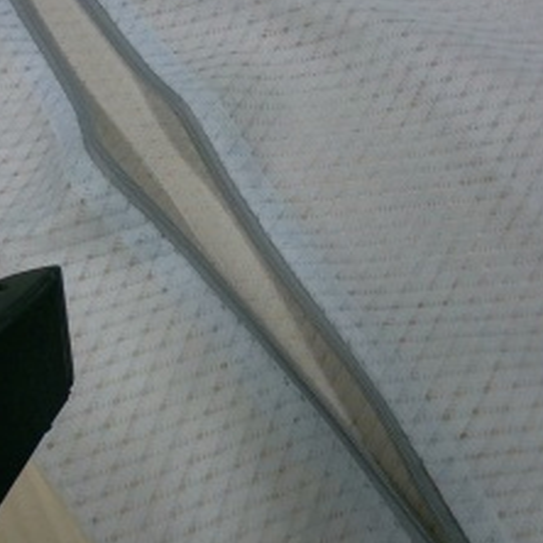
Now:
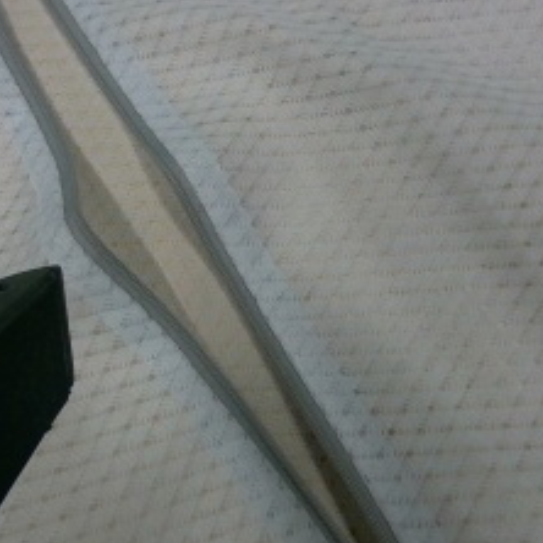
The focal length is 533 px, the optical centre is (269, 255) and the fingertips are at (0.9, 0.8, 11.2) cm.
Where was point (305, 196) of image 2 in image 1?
[299, 129]
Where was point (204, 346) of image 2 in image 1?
[212, 261]
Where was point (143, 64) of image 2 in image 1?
[148, 21]
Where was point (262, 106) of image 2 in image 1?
[258, 53]
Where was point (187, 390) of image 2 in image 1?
[198, 299]
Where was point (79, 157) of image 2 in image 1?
[93, 104]
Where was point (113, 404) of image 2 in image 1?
[132, 313]
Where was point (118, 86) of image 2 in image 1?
[127, 41]
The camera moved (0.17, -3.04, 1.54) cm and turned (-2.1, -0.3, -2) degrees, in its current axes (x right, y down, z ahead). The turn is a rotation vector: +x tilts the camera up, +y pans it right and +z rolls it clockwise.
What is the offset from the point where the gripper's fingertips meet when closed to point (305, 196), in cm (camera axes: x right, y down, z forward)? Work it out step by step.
Match in image 1: (299, 129)
Lens distortion: small
Without the rotation = (299, 129) rotated by (2.1, 0.3, 2) degrees = (307, 109)
Shift in y = 109 - 196 = -87 px
Pixels from centre = 109 - 255 = -146 px
Depth = (focal length · move down - pixels from centre · move ahead) / shift = (533 · (-3.04) - (-146) · 1.54) / (-87) = (-1620.32 - (-224.84)) / (-87) = -1395.48 / (-87) = 16.0 cm
Right of the camera = (x - centre x) · depth / focal length = (305 - 269) · 16.0 / 533 = 1.1 cm
Down from the camera = (y - centre y) · depth / focal length = (196 - 255) · 16.0 / 533 = -1.8 cm
From the fingertips = (right, down, depth) - fingertips = (1.1, -1.8, 16.0) - (0.9, 0.8, 11.2) = (0.2, -2.6, 4.8) cm
Between the fingers? no
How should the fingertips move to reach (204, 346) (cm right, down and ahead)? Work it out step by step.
Match in image 1: (212, 261)
Lens distortion: small
Without the rotation = (212, 261) rotated by (2.1, 0.3, 2) degrees = (215, 240)
Shift in y = 240 - 346 = -106 px
Pixels from centre = 240 - 255 = -15 px
Depth = (focal length · move down - pixels from centre · move ahead) / shift = (533 · (-3.04) - (-15) · 1.54) / (-106) = (-1620.32 - (-23.1)) / (-106) = -1597.22 / (-106) = 15.1 cm
Right of the camera = (x - centre x) · depth / focal length = (204 - 269) · 15.1 / 533 = -1.8 cm
Down from the camera = (y - centre y) · depth / focal length = (346 - 255) · 15.1 / 533 = 2.6 cm
From the fingertips = (right, down, depth) - fingertips = (-1.8, 2.6, 15.1) - (0.9, 0.8, 11.2) = (-2.7, 1.8, 3.9) cm
Between the fingers? no
